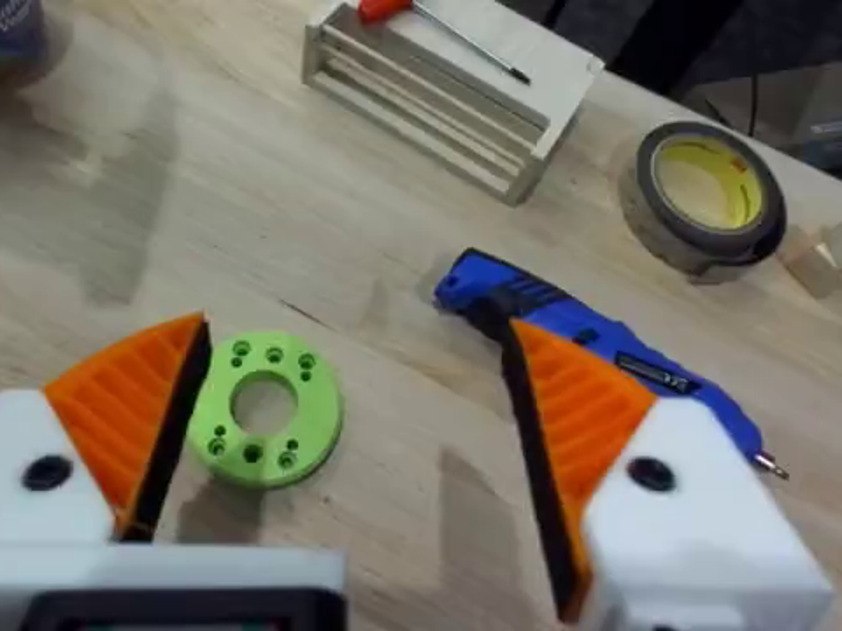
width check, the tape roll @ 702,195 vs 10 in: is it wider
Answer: No
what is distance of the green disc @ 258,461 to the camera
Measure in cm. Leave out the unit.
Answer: 34.2
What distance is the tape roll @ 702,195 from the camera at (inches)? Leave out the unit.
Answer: 18.7
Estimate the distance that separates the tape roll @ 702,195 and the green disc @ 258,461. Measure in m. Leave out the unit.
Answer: 0.379
